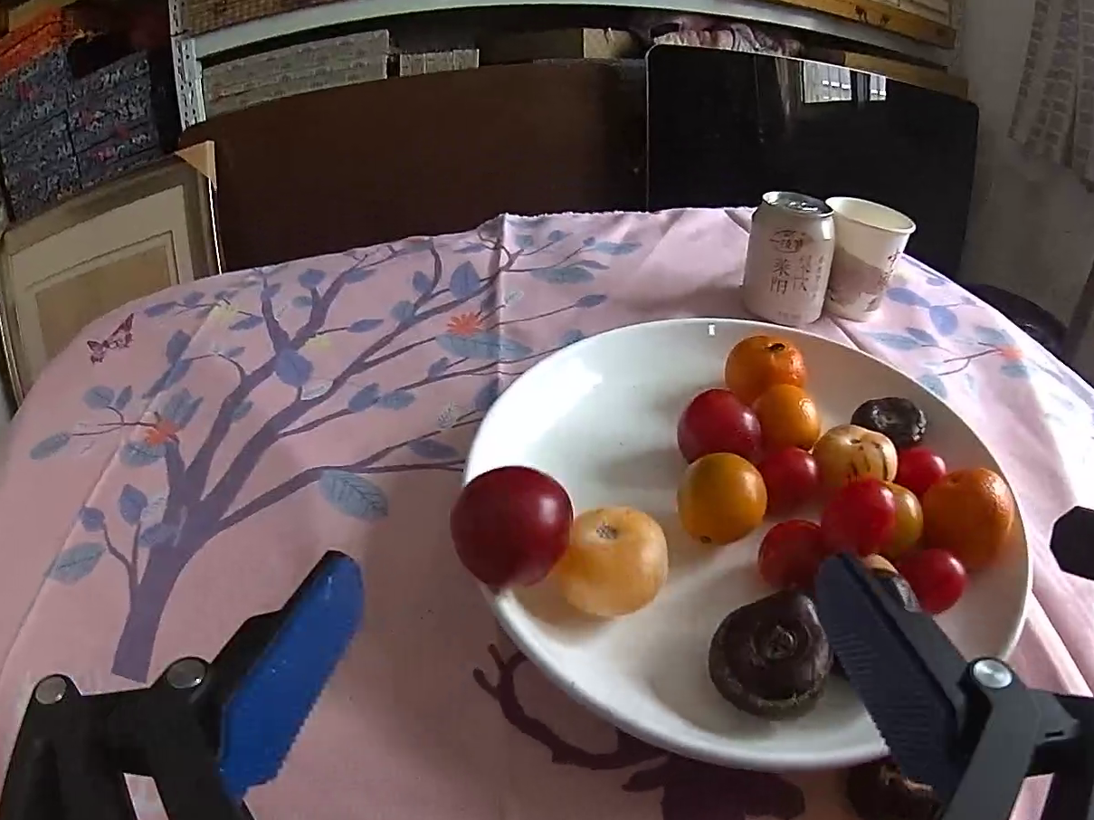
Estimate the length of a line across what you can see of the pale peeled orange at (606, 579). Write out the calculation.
Actual size ≈ 4.2 cm
Endpoints: (589, 618), (638, 510)
Apparent size = √((638 - 589)² + (618 - 510)²) = 119 px
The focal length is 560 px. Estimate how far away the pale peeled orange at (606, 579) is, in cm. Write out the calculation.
Depth = focal length × actual size / apparent size = 560 × 4.2 / 119 = 19.8 cm
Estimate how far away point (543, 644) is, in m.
0.161
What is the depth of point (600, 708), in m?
0.143
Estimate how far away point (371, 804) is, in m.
0.139
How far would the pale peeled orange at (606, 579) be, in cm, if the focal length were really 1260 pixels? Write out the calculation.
Depth = focal length × actual size / apparent size = 1260 × 4.2 / 119 = 44.5 cm
